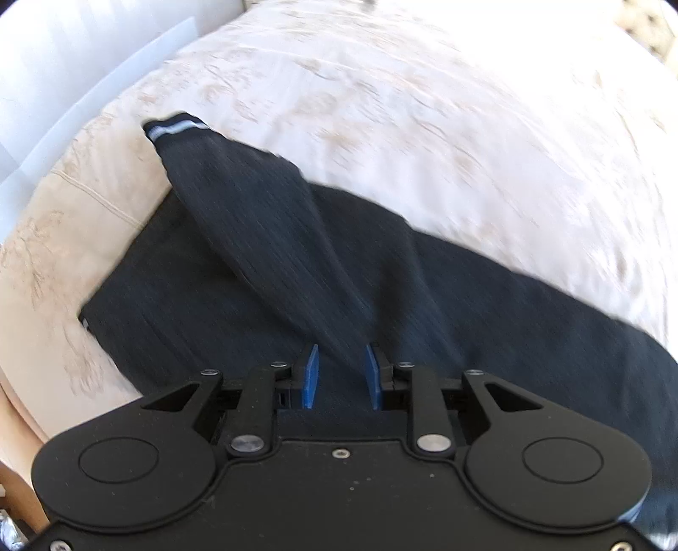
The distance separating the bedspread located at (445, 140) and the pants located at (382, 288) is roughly 0.205 meters.
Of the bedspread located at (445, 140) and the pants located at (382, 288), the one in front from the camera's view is the pants.
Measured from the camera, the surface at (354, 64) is 0.376 meters away.
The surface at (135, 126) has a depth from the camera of 0.332 meters.
